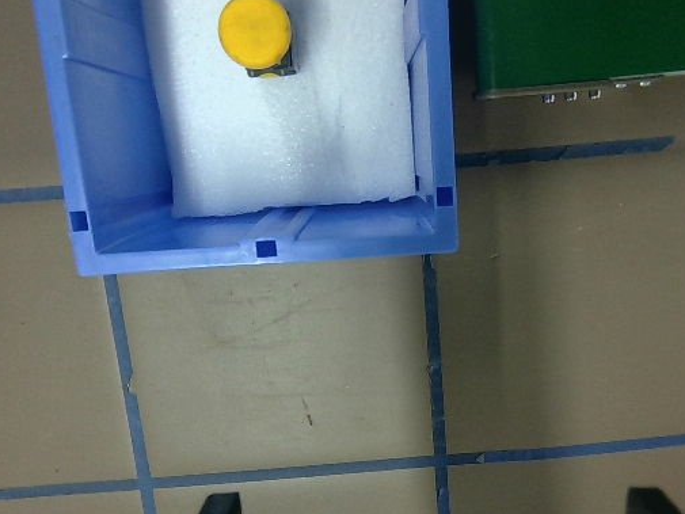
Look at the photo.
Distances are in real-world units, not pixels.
Input: Next, the distance between the spot at pixel (296, 64) and the spot at pixel (433, 431). Answer in a sentence.
Output: That's roughly 295 millimetres.
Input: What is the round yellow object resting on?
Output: It is resting on a sheet of white foam inside the blue bin.
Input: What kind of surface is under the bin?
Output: A brown, cardboard-like surface marked with blue tape
Input: Estimate the distance between the camera and the yellow button at (254, 31). Answer in a sentence.
Output: I'd say 341 millimetres.
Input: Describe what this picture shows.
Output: A view from above shows a blue plastic bin lined with white foam and holding a round yellow-topped object, with a green item nearby on a brown surface marked with a grid of blue tape.
